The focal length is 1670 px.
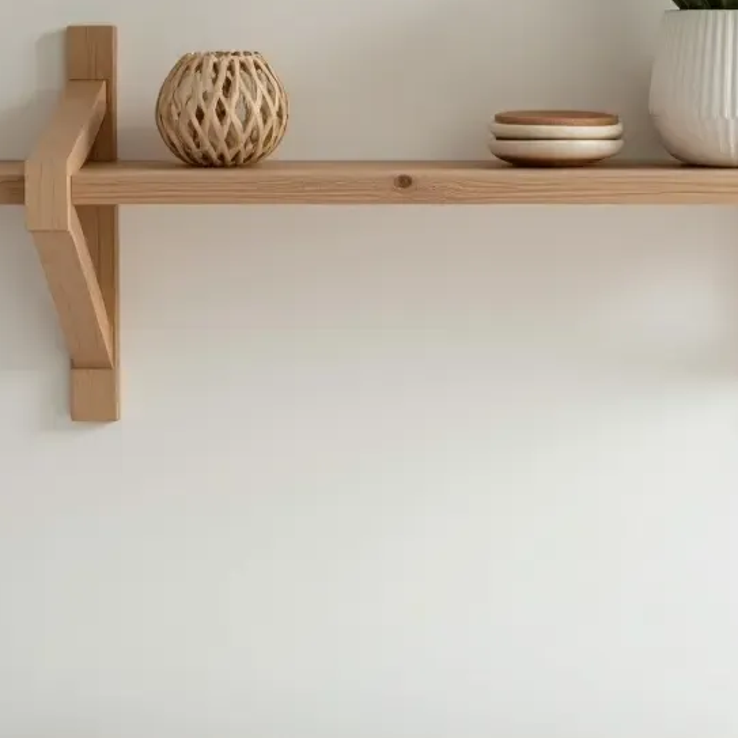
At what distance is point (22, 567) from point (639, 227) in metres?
0.82

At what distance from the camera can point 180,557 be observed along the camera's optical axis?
77.7 inches

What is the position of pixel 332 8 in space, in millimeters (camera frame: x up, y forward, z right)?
(412, 1903, -42)

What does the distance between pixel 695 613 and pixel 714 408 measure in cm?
24

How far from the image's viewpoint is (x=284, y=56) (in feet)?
6.27

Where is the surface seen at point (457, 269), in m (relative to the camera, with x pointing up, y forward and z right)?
(0.11, 1.93, 0.10)

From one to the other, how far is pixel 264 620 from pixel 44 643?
260 millimetres

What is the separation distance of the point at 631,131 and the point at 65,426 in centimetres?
74

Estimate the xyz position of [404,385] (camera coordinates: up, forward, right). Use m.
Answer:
(-0.02, 1.94, 0.04)

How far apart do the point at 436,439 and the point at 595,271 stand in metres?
0.27

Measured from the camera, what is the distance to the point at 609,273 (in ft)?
6.30

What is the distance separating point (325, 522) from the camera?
196cm

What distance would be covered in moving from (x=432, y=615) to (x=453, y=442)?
0.68ft

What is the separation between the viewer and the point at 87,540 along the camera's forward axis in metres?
1.98

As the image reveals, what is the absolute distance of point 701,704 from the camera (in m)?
1.96

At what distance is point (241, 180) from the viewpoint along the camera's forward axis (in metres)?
1.70

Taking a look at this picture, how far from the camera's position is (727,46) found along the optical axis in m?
1.70

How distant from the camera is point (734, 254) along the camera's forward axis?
6.28 feet
